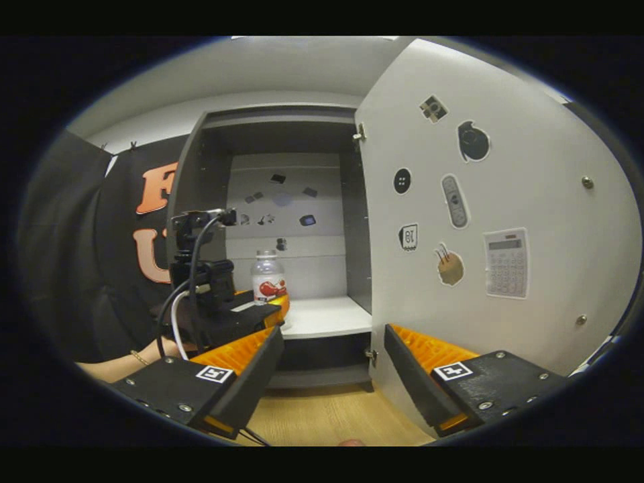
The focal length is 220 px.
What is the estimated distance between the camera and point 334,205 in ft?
2.292

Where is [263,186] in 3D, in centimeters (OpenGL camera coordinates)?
(-19.3, 20.9, -67.2)

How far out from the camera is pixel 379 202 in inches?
13.43

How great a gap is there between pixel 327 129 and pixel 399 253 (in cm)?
44.1

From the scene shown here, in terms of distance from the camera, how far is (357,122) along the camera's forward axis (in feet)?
1.410

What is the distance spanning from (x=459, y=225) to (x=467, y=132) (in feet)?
0.323

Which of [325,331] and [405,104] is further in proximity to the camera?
[325,331]

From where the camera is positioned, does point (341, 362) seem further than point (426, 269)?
Yes

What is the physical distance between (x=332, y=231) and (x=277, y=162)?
33.6 centimetres

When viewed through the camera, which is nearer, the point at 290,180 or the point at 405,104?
the point at 405,104

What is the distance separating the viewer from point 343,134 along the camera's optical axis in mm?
544

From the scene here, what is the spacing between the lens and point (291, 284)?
66.9 cm

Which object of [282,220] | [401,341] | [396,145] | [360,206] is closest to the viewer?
[401,341]

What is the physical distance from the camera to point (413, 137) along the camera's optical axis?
22.1 centimetres

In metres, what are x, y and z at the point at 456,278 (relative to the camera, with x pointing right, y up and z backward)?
(0.123, -0.037, -0.166)

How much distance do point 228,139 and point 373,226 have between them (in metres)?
0.492

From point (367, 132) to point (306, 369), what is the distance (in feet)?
2.233

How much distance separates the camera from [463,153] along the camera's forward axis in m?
0.144

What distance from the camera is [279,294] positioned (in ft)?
1.283

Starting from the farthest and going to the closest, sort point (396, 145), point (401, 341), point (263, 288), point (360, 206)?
point (360, 206) > point (263, 288) > point (396, 145) > point (401, 341)

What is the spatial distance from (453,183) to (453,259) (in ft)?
0.267

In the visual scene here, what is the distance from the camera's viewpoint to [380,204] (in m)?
0.341

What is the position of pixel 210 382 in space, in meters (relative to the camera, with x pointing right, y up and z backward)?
(-0.047, -0.066, -0.061)
